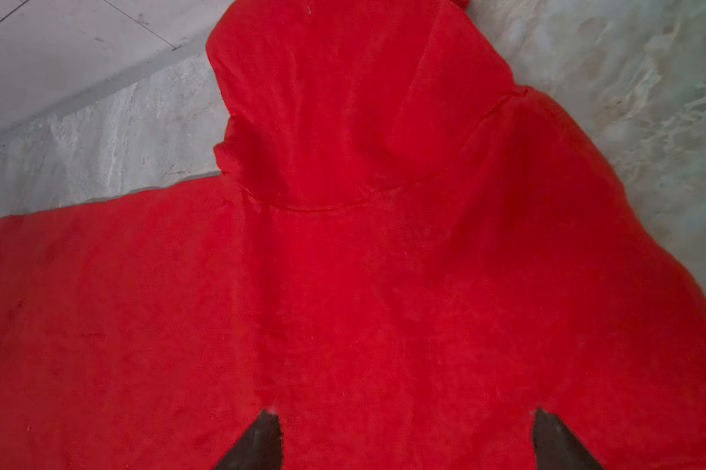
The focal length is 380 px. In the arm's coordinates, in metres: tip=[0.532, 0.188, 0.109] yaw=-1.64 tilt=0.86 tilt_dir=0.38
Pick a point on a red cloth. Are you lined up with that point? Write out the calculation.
Red cloth: pixel (415, 275)
Where the gripper would land if it went straight down: (488, 387)
Gap right in the image ≈ -0.032 m
Gap up in the image ≈ 0.047 m
Image right, in the arm's axes = (cos(yaw), sin(yaw)) = (cos(-1.64), sin(-1.64)) = (-0.069, -0.998)
Image up, in the arm's axes = (-sin(yaw), cos(yaw)) = (0.998, -0.069)
Move = gap right × image right + gap up × image up = -0.032 × (-0.069, -0.998) + 0.047 × (0.998, -0.069) = (0.049, 0.029) m
Target = tip + move = (0.532, 0.188) + (0.049, 0.029) = (0.581, 0.217) m
Length of the move = √(0.049² + 0.029²) = 0.057 m
Lined up (within 0.02 m)? 0.057 ≥ 0.02, so no
